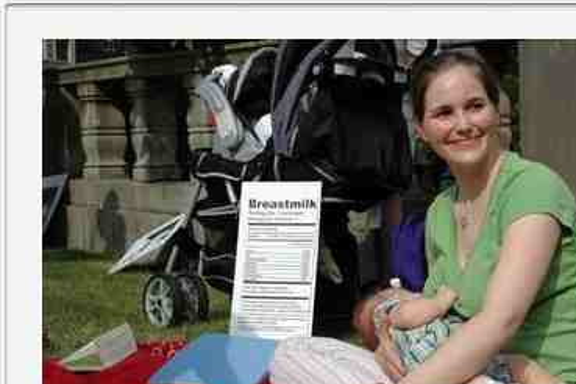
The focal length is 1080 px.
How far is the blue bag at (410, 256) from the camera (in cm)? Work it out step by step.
Edge pixels: (410, 213), (413, 290)
Real size ≈ 28.1 cm
Apparent size = √((413 - 410)² + (290 - 213)²) = 77 px
Depth = focal length × real size / apparent size = 1080 × 28.1 / 77 = 394.1 cm
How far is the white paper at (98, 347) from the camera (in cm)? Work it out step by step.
Edge pixels: (64, 368), (132, 329)
Real size ≈ 30.6 cm
Apparent size = √((132 - 64)² + (368 - 329)²) = 78 px
Depth = focal length × real size / apparent size = 1080 × 30.6 / 78 = 423.7 cm
